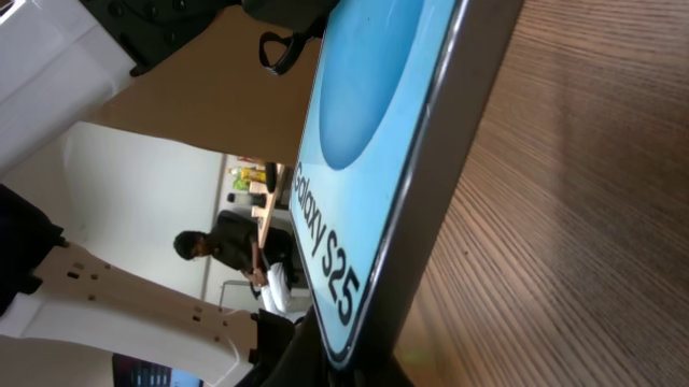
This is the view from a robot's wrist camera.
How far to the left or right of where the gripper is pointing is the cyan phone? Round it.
Approximately 1 cm to the right.

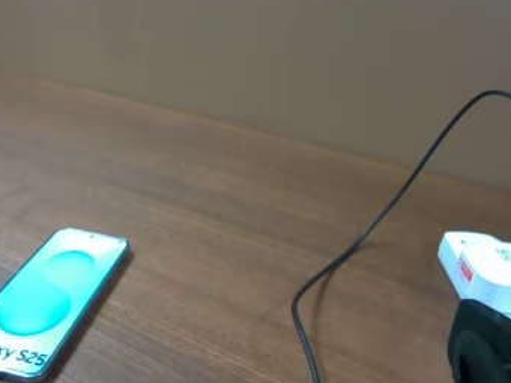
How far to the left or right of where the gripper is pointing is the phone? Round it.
Approximately 13 cm to the left.

